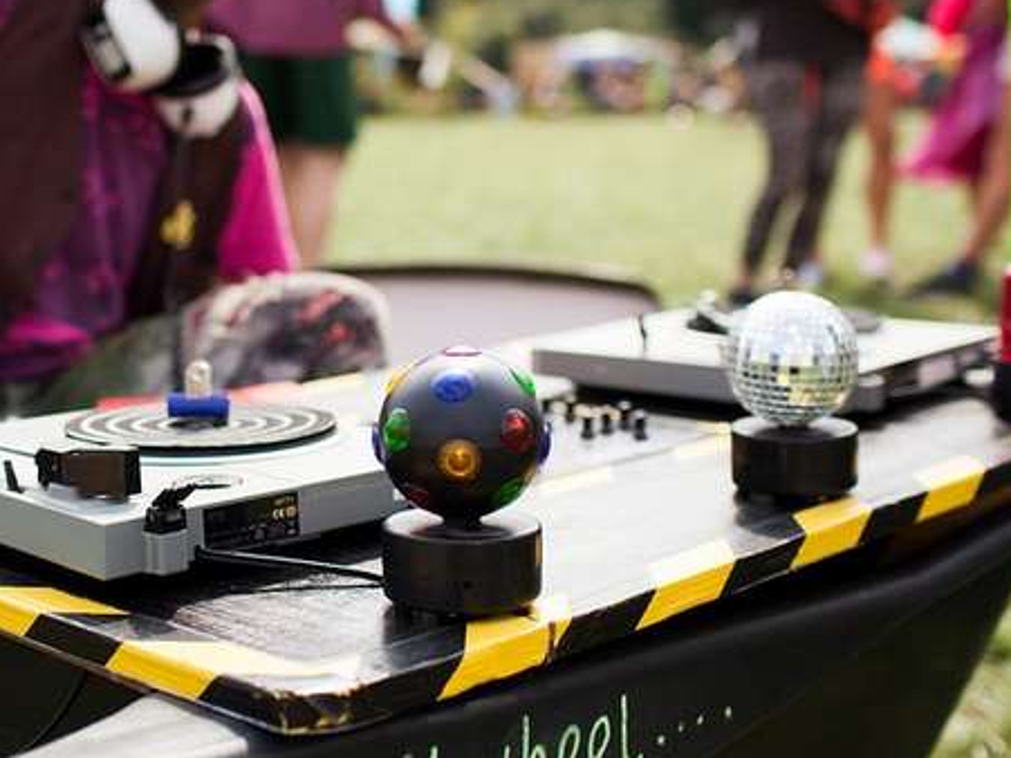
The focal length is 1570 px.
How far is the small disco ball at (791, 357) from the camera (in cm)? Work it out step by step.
Edge pixels: (791, 289), (791, 426)
Real span ≈ 11.7 cm
Apparent span = 426 - 289 = 137 px
Depth = focal length * real span / apparent span = 1570 * 11.7 / 137 = 134.1 cm
